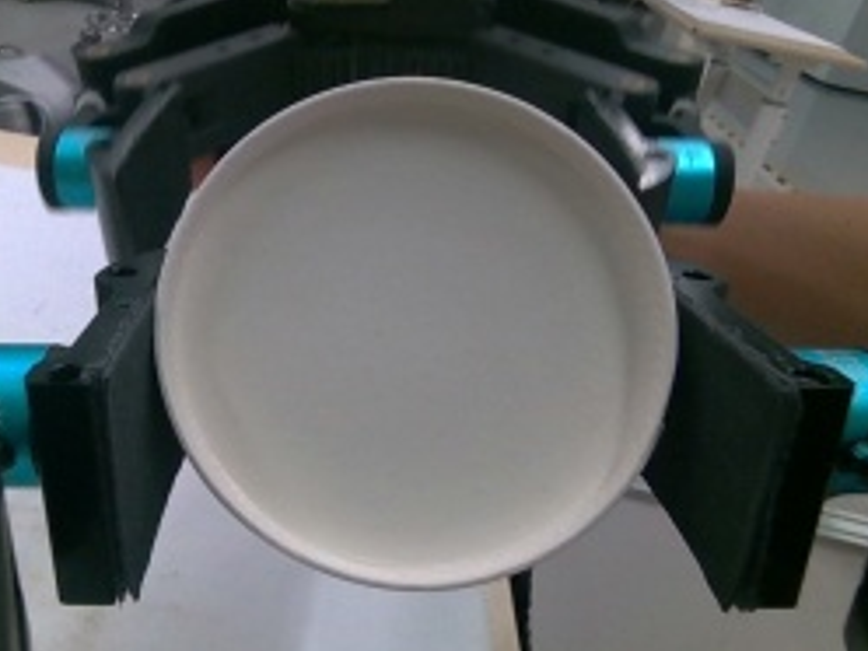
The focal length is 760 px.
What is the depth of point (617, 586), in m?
1.17
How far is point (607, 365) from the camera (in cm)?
8.7
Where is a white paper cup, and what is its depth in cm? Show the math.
Location: (418, 323)
Edges: (159, 332), (673, 332)
Apparent size = 673 - 159 = 514 px
Actual size ≈ 5.8 cm
Distance from the camera = focal length * actual size / apparent size = 760 * 5.8 / 514 = 8.6 cm
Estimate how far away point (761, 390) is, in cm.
7.7
